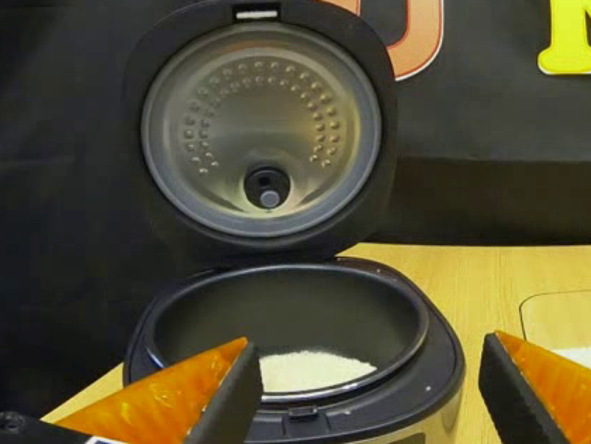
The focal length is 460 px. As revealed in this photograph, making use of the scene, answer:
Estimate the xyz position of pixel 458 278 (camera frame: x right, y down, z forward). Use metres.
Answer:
(0.242, 0.103, 0.644)

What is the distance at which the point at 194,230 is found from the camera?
1.225ft

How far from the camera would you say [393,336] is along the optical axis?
32.6 centimetres

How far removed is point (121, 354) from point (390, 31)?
99.5 cm

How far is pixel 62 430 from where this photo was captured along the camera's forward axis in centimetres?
8.2

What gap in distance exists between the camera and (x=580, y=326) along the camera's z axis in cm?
44.3

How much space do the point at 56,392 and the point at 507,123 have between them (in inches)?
46.07

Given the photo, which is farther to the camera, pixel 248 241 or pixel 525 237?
pixel 525 237

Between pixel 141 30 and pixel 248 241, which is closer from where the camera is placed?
pixel 248 241

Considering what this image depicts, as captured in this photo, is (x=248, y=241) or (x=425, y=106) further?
(x=425, y=106)

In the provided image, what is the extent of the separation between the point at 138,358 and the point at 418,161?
0.631 m

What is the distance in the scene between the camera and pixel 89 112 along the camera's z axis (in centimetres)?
84.1

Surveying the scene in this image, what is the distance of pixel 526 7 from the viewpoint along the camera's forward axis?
57.9cm

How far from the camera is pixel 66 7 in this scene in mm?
744

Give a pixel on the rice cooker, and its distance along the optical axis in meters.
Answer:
(308, 436), 0.188 meters

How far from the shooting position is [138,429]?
96 mm

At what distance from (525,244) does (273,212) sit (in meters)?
0.558

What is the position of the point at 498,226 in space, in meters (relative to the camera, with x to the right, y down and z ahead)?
(0.359, 0.017, 0.738)
